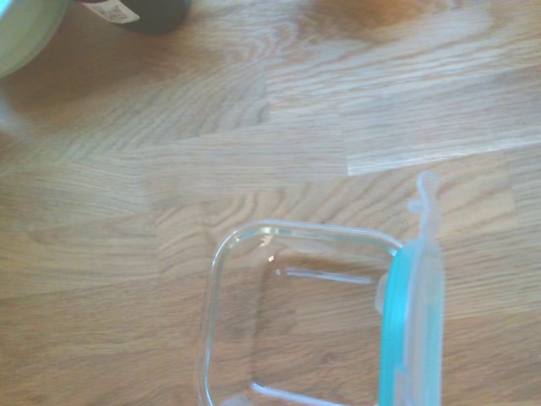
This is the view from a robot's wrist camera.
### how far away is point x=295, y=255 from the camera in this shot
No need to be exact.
about 35 cm

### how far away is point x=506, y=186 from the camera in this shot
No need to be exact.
about 32 cm

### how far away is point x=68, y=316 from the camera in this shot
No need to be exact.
about 39 cm

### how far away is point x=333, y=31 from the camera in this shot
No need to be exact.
about 37 cm

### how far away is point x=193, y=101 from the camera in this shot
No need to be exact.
about 39 cm

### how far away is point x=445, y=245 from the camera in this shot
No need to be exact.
about 33 cm

